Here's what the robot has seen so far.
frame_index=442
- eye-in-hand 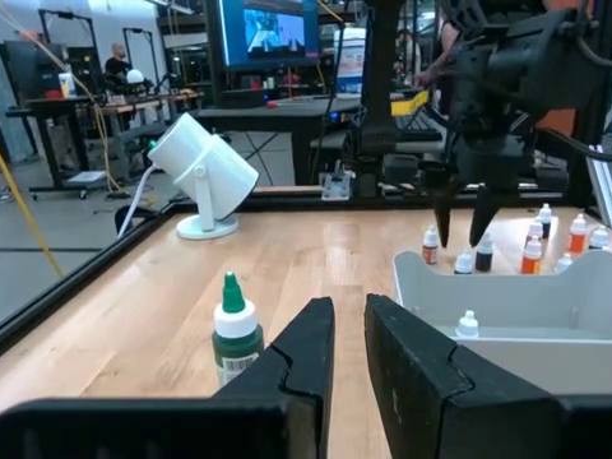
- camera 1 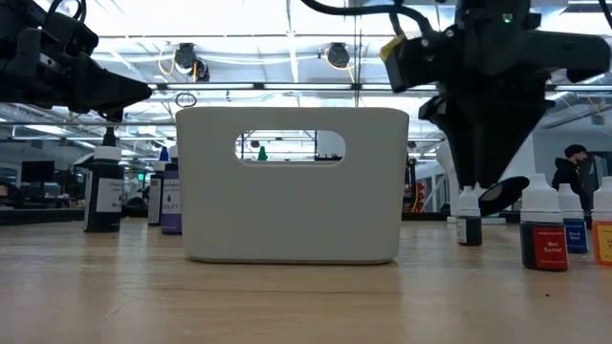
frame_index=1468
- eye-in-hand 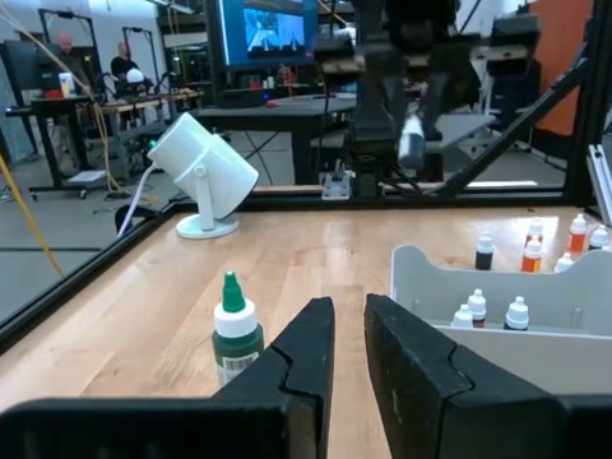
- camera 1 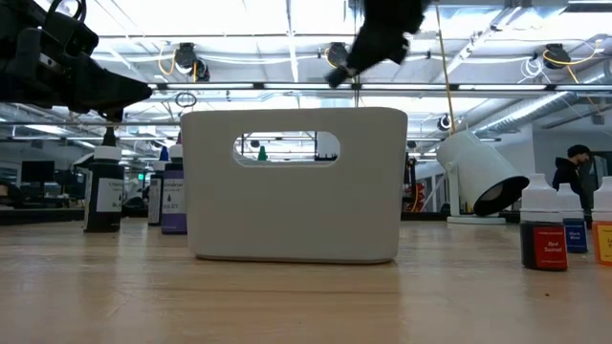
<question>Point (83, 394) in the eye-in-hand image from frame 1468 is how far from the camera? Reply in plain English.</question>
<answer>Looks like 31.3 cm.</answer>
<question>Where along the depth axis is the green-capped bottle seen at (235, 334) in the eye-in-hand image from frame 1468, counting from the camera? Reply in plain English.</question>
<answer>Depth: 26.0 cm.</answer>
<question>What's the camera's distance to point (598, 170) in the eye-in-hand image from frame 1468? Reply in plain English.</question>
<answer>Maybe 58.8 cm.</answer>
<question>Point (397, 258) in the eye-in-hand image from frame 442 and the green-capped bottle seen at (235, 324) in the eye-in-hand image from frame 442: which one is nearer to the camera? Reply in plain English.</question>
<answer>Going with the green-capped bottle seen at (235, 324) in the eye-in-hand image from frame 442.</answer>
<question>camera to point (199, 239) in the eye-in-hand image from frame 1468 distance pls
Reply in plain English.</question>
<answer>About 58.5 cm.</answer>
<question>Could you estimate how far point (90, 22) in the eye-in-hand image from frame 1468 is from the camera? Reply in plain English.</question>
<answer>301.9 cm, roughly.</answer>
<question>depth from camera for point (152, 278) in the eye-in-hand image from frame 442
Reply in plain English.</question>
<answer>Depth: 48.4 cm.</answer>
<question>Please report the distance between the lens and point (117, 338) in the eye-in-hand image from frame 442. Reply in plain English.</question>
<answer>Point (117, 338) in the eye-in-hand image from frame 442 sits about 37.7 cm away.</answer>
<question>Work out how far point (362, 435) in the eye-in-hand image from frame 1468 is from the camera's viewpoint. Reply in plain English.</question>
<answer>Roughly 27.0 cm.</answer>
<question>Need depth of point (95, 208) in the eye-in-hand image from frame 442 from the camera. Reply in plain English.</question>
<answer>It's 303.0 cm away.</answer>
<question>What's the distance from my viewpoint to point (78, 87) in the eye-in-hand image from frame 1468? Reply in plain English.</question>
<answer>299.2 cm or so.</answer>
